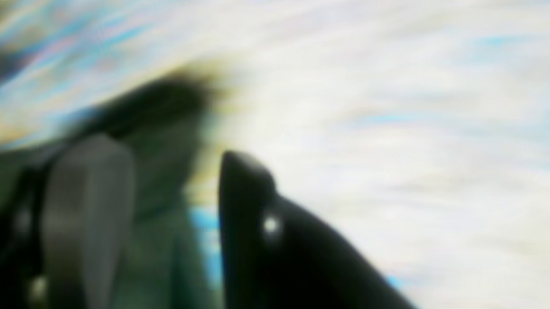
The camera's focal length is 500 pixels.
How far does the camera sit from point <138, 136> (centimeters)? Roughly 22.8 centimeters from the viewpoint.
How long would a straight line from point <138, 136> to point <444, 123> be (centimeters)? Looks like 14.2 centimeters.
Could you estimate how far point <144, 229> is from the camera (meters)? Around 0.200 meters.
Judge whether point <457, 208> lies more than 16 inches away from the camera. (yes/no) No
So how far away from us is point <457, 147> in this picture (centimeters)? About 25.4 centimeters from the camera.
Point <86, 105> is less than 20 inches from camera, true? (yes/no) Yes
